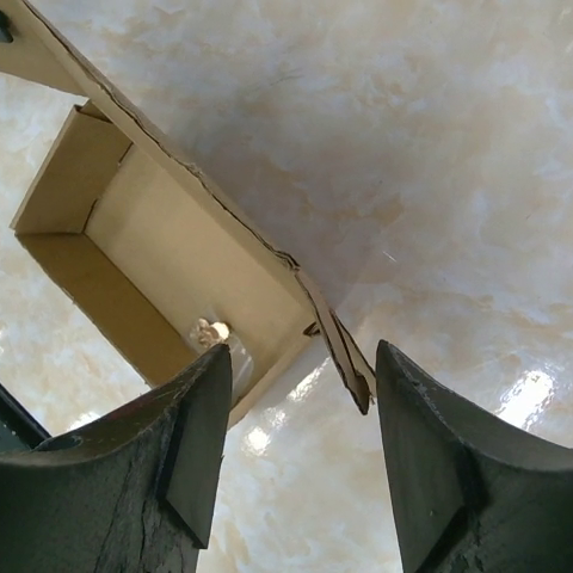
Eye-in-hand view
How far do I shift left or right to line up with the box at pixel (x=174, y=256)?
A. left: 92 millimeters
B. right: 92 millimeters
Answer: A.
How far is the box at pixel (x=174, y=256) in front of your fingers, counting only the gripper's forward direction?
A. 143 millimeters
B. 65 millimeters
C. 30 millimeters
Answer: A.
